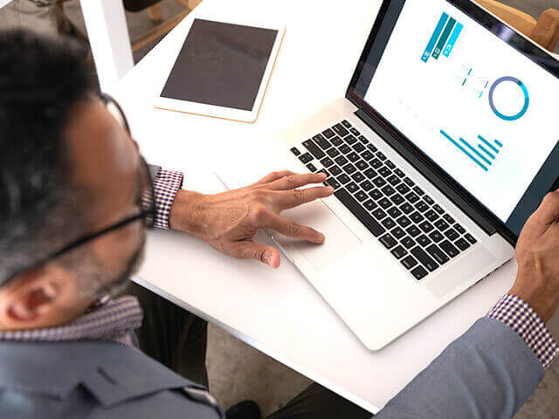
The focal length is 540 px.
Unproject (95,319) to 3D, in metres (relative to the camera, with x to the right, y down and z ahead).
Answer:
(-0.21, 0.13, 0.61)

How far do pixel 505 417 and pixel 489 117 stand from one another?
46 centimetres

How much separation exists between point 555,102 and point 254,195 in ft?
1.55

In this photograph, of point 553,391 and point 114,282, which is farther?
point 553,391

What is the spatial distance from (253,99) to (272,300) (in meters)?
0.46

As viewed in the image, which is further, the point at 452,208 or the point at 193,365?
the point at 193,365

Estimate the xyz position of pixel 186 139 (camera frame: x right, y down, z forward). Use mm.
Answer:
(-187, -141, 1071)

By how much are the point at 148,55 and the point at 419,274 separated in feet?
2.48

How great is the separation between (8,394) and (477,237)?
730 millimetres

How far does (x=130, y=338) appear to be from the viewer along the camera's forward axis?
734 mm

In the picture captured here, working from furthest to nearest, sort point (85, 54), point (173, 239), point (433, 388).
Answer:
point (173, 239)
point (433, 388)
point (85, 54)

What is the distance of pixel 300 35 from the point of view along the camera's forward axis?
1252 millimetres

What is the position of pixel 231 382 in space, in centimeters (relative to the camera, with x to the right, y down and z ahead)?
(-14, 52, 159)

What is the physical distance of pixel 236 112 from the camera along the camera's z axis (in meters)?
1.10

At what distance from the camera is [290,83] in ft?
3.84

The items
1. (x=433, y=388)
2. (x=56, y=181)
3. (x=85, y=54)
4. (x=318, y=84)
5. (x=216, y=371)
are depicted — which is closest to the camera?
(x=56, y=181)

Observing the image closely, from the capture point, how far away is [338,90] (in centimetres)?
115

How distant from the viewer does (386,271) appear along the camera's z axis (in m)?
0.88

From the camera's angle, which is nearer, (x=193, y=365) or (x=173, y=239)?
(x=173, y=239)

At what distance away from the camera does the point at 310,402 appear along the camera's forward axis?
3.68 ft

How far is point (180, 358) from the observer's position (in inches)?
48.9

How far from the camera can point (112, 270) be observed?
574mm

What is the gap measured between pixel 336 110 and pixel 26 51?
2.32 feet
